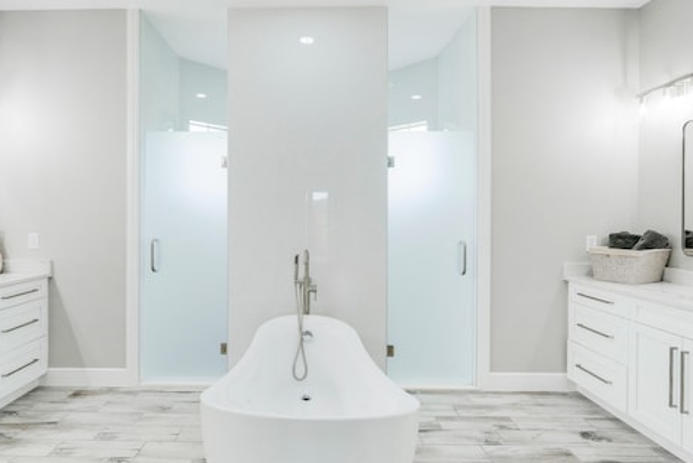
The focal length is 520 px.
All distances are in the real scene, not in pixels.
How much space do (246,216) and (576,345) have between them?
7.46 ft

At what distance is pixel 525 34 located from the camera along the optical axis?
3557 mm

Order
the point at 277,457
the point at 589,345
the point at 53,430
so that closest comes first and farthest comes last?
the point at 277,457, the point at 53,430, the point at 589,345

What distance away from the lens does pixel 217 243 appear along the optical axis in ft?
11.9

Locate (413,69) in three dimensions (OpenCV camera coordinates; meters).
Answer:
(0.54, -1.33, 4.25)

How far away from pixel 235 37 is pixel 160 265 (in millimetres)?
1654

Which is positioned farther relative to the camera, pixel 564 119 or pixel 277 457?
pixel 564 119

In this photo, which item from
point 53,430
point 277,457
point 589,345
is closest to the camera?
point 277,457

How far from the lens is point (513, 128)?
11.7 feet

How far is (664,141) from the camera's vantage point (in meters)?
3.33

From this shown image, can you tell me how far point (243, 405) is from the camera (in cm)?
242

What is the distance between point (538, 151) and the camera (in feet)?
11.7

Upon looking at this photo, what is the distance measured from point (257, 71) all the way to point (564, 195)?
222 cm

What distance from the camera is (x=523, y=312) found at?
3576 millimetres

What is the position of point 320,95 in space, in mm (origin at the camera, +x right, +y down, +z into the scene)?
(-179, -899, 3397)

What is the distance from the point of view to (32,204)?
3.38 metres

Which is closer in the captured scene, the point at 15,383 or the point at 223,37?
the point at 15,383

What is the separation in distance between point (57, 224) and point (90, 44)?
1254mm

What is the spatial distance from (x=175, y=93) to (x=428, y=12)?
198cm

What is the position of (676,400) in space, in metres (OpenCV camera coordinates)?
(1.53, 0.79, 2.56)

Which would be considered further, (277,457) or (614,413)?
(614,413)

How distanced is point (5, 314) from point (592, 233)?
12.3 feet

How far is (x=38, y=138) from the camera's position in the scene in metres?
3.38
